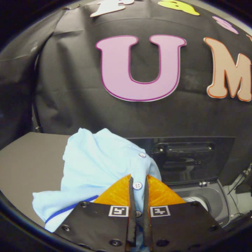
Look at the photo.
How far is the washing machine @ [213, 201] from where the picture was taken, in centimeters?
Answer:
The camera is 23.2 cm from the washing machine @ [213, 201].
camera distance: point [109, 119] less than point [213, 154]?
Answer:
no
Figure out whether point [168, 79] or point [55, 111] is nearer the camera.
Answer:
Point [168, 79] is nearer.
I want to know how far point [231, 167] is from the camera. Answer in centimeters.
Answer:
Close to 45.6 cm.
Estimate depth: point [65, 103]. Answer in centimeters.
Answer:
44.3 cm.
How far is the washing machine @ [213, 201] to point [65, 103], in centimeters?
Answer:
It's about 74.5 cm.
